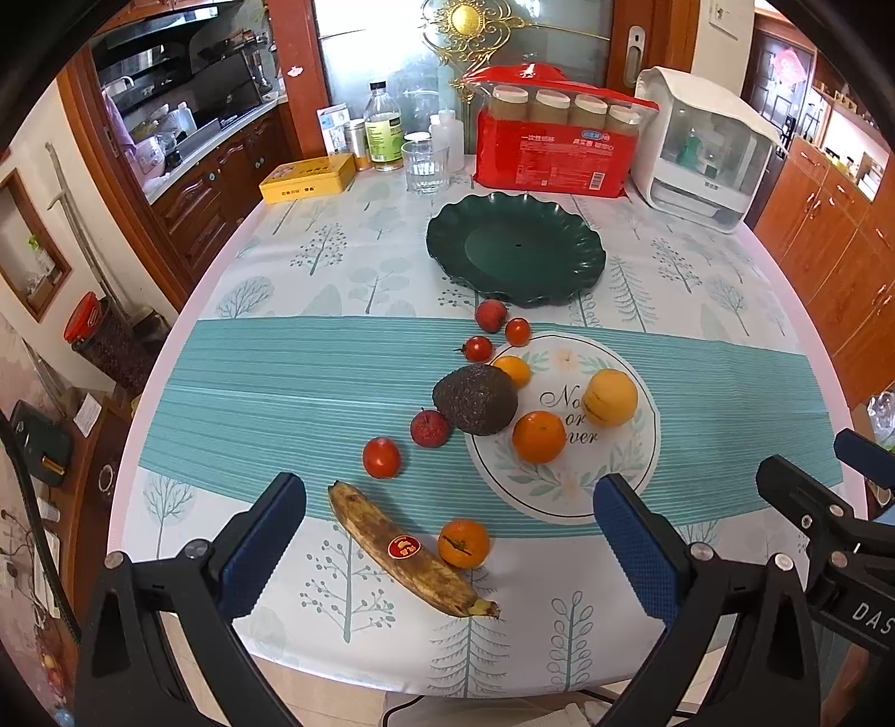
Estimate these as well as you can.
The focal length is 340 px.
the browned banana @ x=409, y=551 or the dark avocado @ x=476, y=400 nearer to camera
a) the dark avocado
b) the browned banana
b

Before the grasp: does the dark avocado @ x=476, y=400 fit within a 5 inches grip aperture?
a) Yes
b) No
a

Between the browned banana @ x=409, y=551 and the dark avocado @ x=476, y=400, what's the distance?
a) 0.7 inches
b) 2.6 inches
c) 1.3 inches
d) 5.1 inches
d

